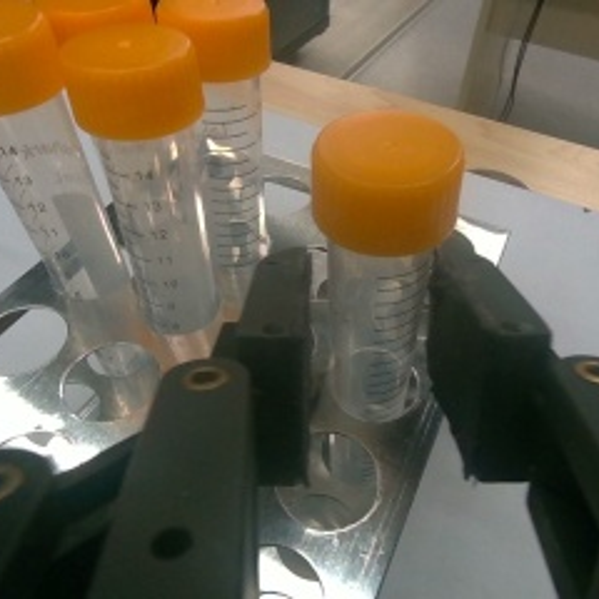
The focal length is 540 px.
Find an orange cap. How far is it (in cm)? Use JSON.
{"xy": [388, 155], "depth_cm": 6.6}
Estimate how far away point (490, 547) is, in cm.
16.3
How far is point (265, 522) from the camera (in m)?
0.089
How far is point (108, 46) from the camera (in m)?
0.084
